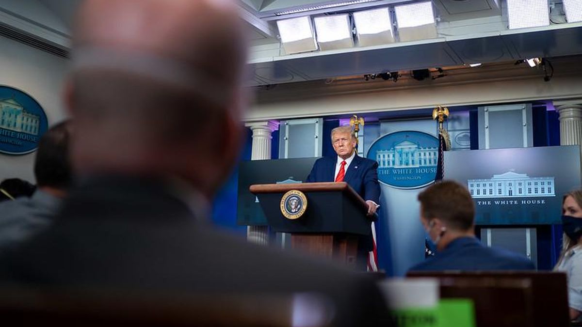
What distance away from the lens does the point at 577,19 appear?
4766 mm

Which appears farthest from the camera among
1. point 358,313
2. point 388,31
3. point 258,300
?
point 388,31

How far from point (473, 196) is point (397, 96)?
167 centimetres

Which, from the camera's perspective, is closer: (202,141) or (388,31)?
(202,141)

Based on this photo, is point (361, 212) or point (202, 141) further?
point (361, 212)

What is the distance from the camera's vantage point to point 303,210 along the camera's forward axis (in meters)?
3.14

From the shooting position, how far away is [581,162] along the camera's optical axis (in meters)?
5.41

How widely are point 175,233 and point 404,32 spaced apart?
16.7 feet

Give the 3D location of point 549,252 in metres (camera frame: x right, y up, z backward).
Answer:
(2.46, -0.84, -5.39)

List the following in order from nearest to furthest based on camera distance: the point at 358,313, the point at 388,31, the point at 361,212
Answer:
the point at 358,313, the point at 361,212, the point at 388,31

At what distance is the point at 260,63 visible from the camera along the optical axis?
5.93 metres

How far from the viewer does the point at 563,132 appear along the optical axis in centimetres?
580

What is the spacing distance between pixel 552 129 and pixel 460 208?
4746 mm

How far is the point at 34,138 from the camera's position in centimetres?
583

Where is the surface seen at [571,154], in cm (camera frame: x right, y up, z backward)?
(256, 8, -518)

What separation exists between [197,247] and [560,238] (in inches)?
239

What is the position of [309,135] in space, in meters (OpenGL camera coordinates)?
(0.23, 0.34, -6.96)

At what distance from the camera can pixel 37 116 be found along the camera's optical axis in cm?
587

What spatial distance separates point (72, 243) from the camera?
19.1 inches

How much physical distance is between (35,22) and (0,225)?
4.46 m

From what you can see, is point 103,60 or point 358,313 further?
point 103,60

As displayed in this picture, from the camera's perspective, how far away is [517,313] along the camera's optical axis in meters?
0.93

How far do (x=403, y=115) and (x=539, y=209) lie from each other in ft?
6.54
